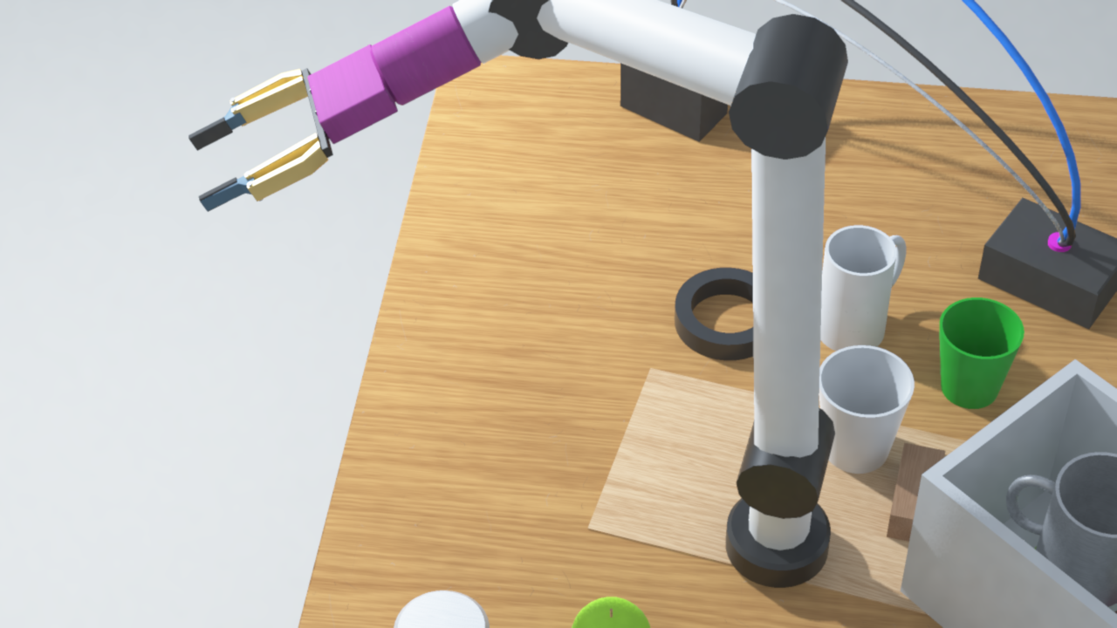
- What depth would a depth sensor at the camera report for the cup at (976, 350), in m? Round it. Digits only.
= 2.0
- How far is the spot at pixel (894, 251) from where the picture was taken, in m? Round it. Digits only.
= 2.0
- what depth is the mug at (1067, 536) at
Measure in m. Round it. Digits only.
= 1.7
- distance from camera to the spot at pixel (123, 605), in m? Round it. Digits only.
= 2.9
